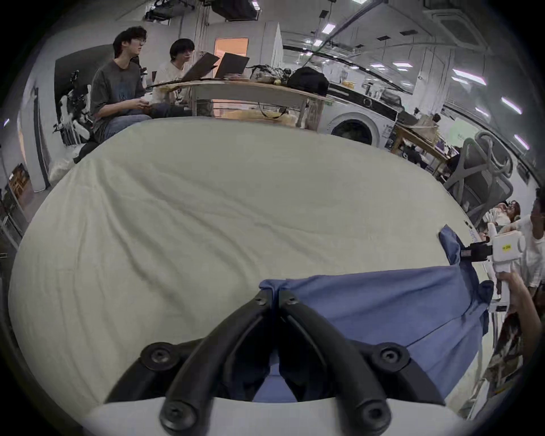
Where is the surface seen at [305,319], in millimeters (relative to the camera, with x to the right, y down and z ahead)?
(16, 51, 71)

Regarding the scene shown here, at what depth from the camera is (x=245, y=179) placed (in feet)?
0.99

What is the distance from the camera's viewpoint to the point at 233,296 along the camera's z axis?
15.5 centimetres

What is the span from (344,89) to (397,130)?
535 millimetres

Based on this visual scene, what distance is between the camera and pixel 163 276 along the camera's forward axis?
151mm

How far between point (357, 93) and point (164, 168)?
1.18 m

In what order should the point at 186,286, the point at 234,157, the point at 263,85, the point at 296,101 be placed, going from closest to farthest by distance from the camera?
1. the point at 186,286
2. the point at 234,157
3. the point at 263,85
4. the point at 296,101

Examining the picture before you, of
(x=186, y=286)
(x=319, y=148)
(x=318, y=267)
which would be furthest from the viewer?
(x=319, y=148)

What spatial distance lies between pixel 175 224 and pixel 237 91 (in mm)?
947

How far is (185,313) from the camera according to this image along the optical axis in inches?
5.18

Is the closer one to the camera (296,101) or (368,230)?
(368,230)

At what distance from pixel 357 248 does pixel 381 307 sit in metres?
0.10

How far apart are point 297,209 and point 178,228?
0.606 ft

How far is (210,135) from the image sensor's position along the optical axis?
45.2cm

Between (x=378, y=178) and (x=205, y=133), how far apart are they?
57.8 cm

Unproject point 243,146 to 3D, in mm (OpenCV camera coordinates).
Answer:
(-79, -198, 413)

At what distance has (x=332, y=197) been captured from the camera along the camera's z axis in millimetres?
307

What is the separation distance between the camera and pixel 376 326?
5.06 inches

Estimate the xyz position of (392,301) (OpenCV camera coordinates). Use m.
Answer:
(0.145, 0.101, 0.143)

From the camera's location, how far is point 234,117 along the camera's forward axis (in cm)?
115.1

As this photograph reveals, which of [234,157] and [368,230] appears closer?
[368,230]

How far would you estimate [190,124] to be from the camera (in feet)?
1.77

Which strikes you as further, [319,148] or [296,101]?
[296,101]
